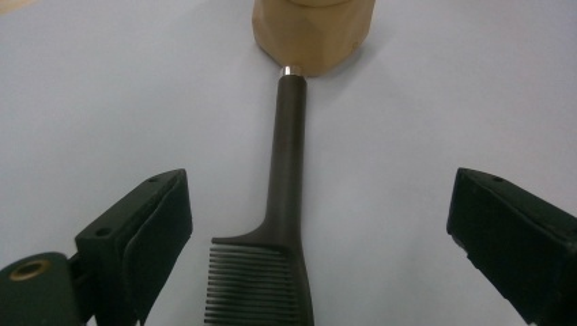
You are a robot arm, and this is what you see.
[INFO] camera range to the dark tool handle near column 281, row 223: 149 mm.
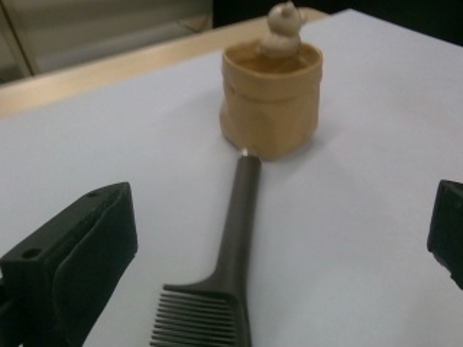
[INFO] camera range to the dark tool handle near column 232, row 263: 176 mm.
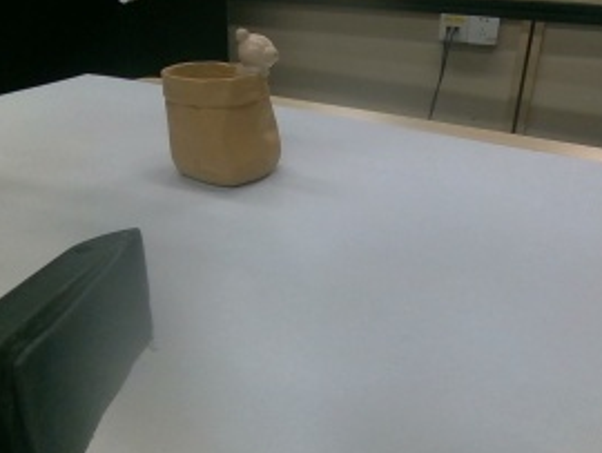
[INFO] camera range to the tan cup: 334 mm.
